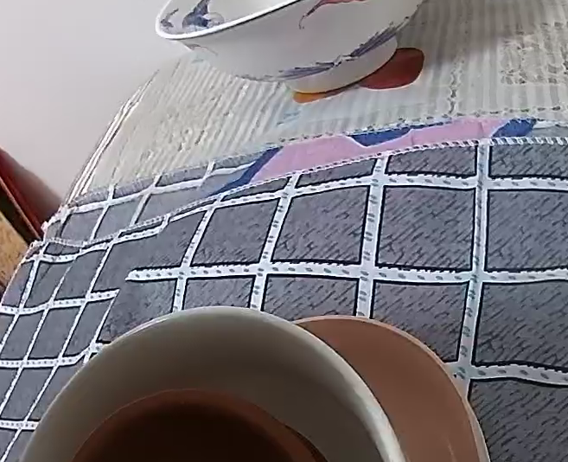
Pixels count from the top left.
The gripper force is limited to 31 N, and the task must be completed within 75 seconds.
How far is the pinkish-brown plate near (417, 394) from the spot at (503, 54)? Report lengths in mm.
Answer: It comes to 221mm.
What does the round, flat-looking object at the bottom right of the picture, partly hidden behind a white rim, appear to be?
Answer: A plate or shallow dish
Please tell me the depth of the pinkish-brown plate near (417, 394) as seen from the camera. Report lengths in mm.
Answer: 129mm from the camera.
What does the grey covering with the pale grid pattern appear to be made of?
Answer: Fabric
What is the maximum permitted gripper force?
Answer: 31 N
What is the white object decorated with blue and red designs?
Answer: A bowl
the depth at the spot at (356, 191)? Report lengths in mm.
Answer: Somewhere near 216mm.
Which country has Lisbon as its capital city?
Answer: Portugal
